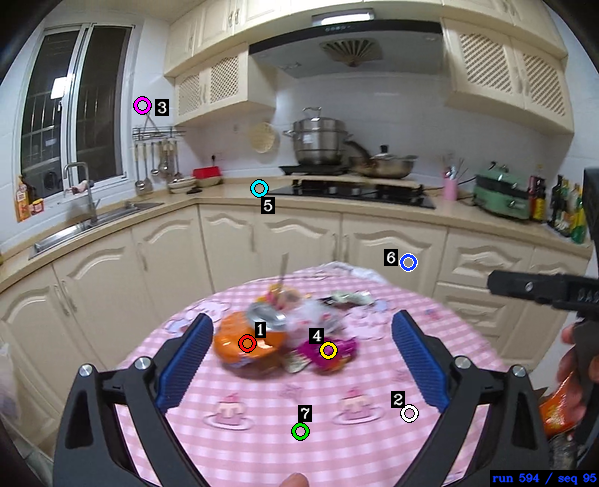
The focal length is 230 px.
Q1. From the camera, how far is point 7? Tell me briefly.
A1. Roughly 190 mm.

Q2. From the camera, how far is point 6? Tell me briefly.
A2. The depth is 808 mm.

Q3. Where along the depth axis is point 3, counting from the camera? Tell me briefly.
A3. Looks like 1119 mm.

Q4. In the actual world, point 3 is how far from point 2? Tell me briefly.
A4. It's about 1997 mm.

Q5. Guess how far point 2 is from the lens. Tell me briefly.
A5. That's 194 mm.

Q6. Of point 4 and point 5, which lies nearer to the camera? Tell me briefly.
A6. Point 4 sits closer.

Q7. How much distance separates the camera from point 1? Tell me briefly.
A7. 257 mm, roughly.

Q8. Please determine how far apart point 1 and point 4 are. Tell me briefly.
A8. I get 98 mm.

